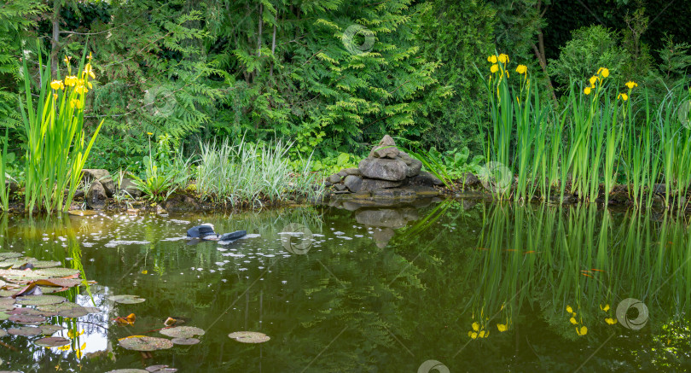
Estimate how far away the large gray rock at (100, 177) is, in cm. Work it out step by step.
Endpoints: (82, 169), (115, 191)
Real size ≈ 35.9 cm
Size in pixels = √((115 − 82)² + (191 − 169)²) = 40 px
Focal length ≈ 530 px
Distance from the camera = focal length × real size / size in pixels = 530 × 35.9 / 40 = 475.7 cm
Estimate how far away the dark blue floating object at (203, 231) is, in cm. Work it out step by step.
Endpoints: (186, 234), (213, 229)
Real size ≈ 17.8 cm
Size in pixels = √((213 − 186)² + (234 − 229)²) = 27 px
Distance from the camera = focal length × real size / size in pixels = 530 × 17.8 / 27 = 349.4 cm
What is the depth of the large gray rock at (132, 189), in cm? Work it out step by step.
Endpoints: (121, 181), (142, 194)
Real size ≈ 21.9 cm
Size in pixels = √((142 − 121)² + (194 − 181)²) = 25 px
Distance from the camera = focal length × real size / size in pixels = 530 × 21.9 / 25 = 464.3 cm
